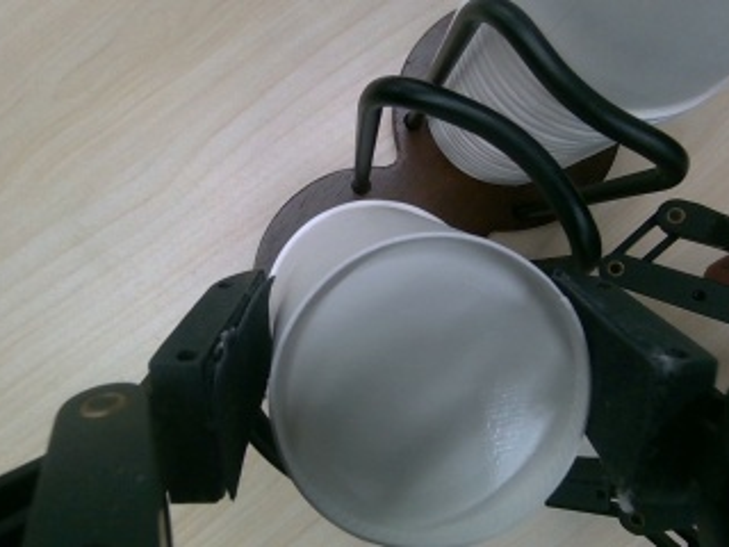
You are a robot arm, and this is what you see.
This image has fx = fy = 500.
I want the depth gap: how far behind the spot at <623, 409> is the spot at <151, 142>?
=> 15.4 centimeters
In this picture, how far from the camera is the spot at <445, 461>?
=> 8.7 centimeters
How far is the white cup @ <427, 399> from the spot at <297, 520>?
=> 18.2 centimeters
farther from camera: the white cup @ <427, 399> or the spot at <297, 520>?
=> The spot at <297, 520>
